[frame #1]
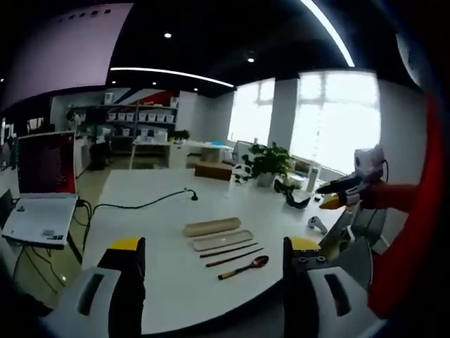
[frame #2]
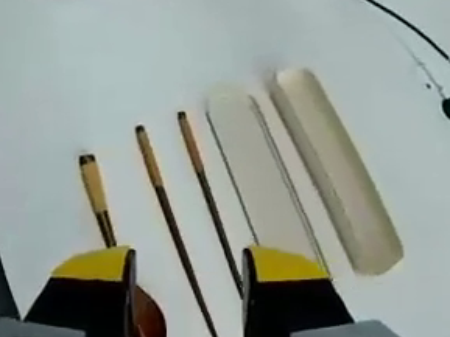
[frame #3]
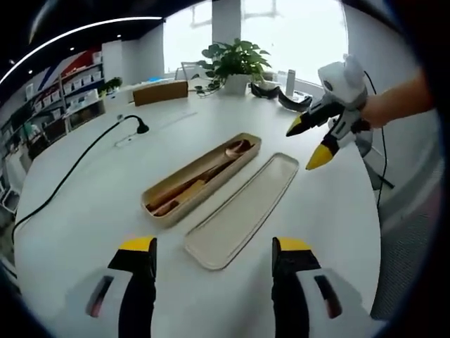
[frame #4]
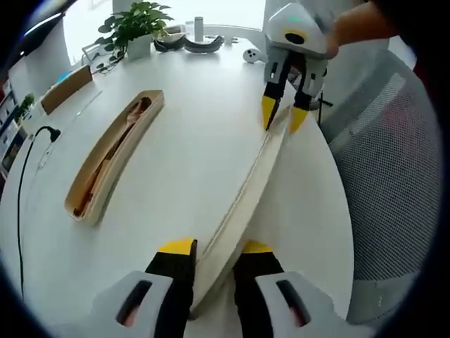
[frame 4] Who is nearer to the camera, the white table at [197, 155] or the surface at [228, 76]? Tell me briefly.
The white table at [197, 155] is in front.
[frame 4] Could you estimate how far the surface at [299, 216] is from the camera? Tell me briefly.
It's roughly 13.8 cm from the lens.
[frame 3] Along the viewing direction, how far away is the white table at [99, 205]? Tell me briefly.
Approximately 17.3 cm.
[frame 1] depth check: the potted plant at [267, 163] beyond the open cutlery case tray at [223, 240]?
yes
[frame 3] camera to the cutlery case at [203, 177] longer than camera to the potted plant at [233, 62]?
no
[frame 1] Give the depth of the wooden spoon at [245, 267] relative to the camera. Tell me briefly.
Estimated at 38.8 cm.
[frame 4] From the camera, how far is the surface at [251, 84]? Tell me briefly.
Estimated at 30.6 cm.
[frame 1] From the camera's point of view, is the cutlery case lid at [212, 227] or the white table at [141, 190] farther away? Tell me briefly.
The white table is the farther one.
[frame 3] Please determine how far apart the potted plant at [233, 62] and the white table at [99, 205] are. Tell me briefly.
Around 87.1 cm, point to point.
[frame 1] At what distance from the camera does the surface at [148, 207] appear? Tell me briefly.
About 64.0 cm from the camera.
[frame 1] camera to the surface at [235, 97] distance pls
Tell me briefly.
The camera is 471.1 cm from the surface at [235, 97].
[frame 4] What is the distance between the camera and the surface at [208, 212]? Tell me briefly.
13.7 cm, roughly.
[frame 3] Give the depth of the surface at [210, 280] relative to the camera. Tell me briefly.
Estimated at 11.5 cm.
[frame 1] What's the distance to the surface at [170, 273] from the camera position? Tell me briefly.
33.2 cm or so.
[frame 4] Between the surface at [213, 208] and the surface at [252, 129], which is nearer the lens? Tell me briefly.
Closer: the surface at [213, 208]
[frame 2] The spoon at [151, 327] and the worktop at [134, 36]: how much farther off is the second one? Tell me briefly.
Just about 10.4 cm.
